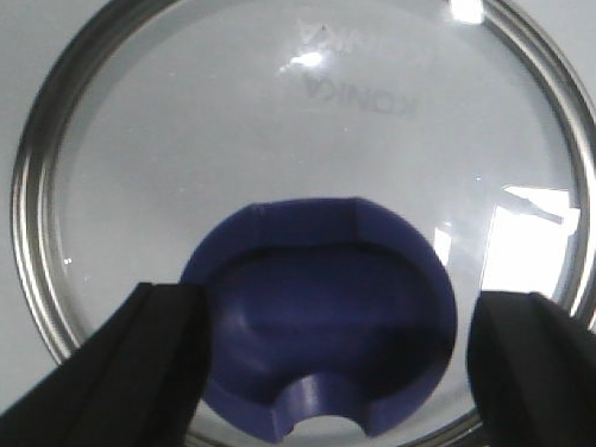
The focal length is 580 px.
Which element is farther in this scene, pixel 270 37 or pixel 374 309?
pixel 270 37

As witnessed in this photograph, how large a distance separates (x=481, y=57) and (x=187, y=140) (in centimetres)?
8.8

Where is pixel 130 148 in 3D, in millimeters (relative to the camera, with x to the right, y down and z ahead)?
(-49, -22, 174)

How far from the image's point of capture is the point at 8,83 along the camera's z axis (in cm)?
16.9

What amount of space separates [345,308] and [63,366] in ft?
0.173

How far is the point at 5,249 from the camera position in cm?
18.5

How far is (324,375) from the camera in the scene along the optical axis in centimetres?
12.2

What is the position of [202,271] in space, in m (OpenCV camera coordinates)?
(-0.019, 0.009, 0.117)

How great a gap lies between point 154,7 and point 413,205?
9.2 centimetres

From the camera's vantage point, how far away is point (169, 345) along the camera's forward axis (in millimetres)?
93

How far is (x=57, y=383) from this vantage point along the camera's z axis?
0.084m

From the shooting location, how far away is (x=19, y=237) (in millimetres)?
178

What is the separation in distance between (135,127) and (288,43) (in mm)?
51

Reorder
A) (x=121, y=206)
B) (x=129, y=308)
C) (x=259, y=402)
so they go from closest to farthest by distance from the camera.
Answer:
1. (x=129, y=308)
2. (x=259, y=402)
3. (x=121, y=206)

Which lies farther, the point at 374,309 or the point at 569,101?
the point at 569,101

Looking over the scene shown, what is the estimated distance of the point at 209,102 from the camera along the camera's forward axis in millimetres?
168

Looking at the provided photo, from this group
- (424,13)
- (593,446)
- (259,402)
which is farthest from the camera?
(424,13)

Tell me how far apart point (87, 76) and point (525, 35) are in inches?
4.83

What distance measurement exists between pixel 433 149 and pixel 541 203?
0.123 ft

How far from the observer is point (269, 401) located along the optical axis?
124 mm

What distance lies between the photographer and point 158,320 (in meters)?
0.100

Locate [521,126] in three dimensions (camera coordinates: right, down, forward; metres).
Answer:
(0.065, -0.028, 0.165)

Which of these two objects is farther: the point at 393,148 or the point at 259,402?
the point at 393,148
